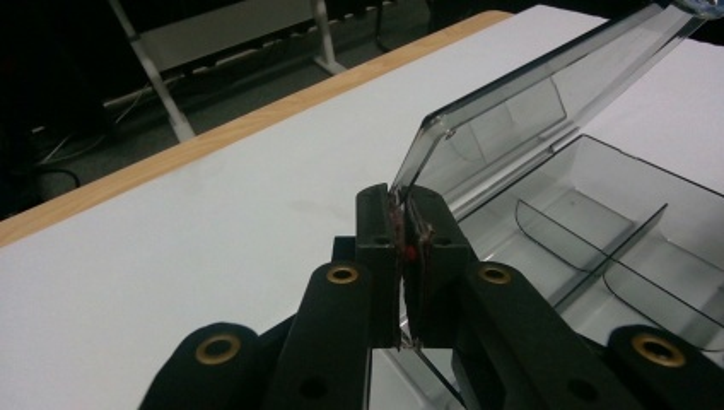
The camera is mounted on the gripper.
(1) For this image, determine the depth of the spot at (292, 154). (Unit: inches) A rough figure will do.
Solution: 13 inches
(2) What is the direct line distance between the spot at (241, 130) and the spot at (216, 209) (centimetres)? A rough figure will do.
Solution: 14 centimetres
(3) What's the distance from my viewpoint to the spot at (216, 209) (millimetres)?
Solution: 300 millimetres
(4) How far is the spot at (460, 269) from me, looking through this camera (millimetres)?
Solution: 79 millimetres
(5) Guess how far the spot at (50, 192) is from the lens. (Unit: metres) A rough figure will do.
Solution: 1.40 metres
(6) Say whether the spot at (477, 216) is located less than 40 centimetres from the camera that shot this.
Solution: Yes
